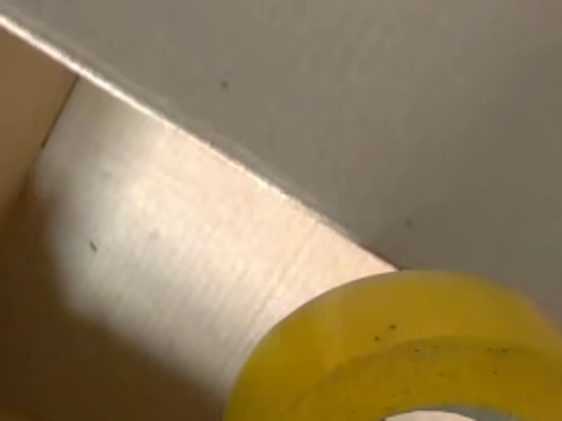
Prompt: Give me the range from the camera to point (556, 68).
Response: About 5.4 inches.

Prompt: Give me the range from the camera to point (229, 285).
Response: About 8.3 inches.

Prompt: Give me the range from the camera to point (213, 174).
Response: About 8.0 inches.

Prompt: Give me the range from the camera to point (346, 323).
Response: About 3.4 inches.

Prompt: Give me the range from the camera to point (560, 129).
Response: About 5.1 inches.

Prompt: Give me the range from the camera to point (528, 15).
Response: About 5.6 inches.

